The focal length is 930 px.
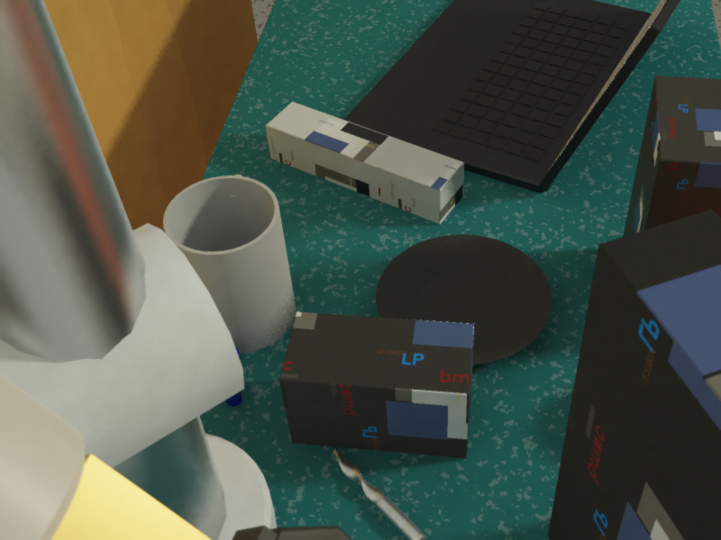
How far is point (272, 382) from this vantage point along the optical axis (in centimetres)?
71.8

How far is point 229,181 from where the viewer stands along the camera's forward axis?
2.359 ft

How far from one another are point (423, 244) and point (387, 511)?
0.25 m

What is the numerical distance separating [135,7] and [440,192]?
54.9cm

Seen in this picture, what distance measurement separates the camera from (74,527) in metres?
0.21

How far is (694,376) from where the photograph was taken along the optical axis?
14.57 inches

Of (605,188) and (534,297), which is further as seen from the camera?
(605,188)

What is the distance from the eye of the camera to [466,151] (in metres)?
0.88

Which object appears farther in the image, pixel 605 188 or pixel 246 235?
pixel 605 188

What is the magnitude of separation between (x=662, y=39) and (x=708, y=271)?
0.68 metres

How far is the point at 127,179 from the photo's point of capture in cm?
115.3

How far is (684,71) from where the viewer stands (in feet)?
3.17

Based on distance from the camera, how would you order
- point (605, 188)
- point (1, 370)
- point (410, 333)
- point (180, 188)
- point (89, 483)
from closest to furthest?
point (89, 483) → point (1, 370) → point (410, 333) → point (605, 188) → point (180, 188)

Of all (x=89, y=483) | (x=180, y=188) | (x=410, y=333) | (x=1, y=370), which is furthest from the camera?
(x=180, y=188)

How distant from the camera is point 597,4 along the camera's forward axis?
3.423 ft

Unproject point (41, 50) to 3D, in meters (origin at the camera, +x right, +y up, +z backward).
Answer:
(-0.126, 0.087, -0.366)

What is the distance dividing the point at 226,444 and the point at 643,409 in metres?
0.32

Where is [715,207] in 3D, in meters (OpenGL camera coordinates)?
(0.239, 0.042, -0.624)

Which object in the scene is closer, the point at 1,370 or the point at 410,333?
the point at 1,370

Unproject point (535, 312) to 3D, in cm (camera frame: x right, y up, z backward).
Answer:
(13.8, -3.4, -73.2)

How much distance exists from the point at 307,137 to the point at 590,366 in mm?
460

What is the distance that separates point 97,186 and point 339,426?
303 mm

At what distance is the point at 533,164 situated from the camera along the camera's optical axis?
0.86 meters
